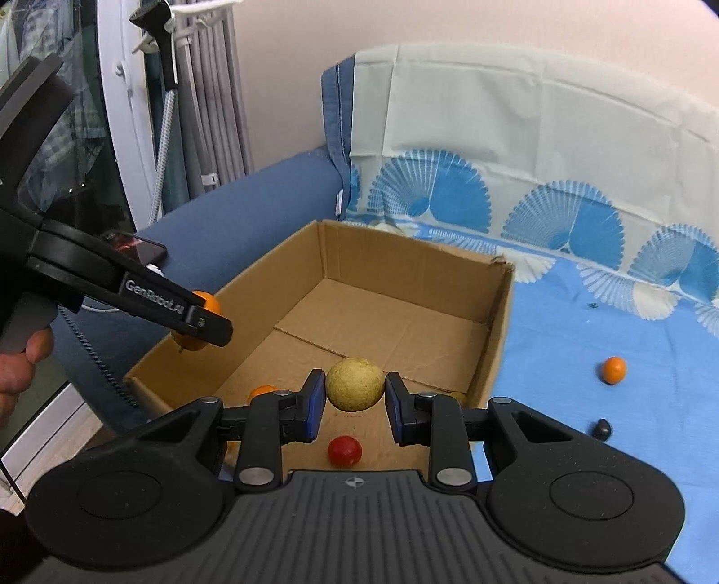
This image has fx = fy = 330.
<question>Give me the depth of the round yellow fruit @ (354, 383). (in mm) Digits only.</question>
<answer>131</answer>
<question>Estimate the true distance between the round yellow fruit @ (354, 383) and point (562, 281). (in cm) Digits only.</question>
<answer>54.0</answer>
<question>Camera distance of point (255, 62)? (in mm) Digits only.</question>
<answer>833</answer>
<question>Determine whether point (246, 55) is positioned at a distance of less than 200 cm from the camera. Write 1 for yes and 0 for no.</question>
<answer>1</answer>
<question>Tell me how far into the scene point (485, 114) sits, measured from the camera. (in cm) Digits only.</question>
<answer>54.2</answer>
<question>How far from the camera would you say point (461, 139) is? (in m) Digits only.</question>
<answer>0.582</answer>
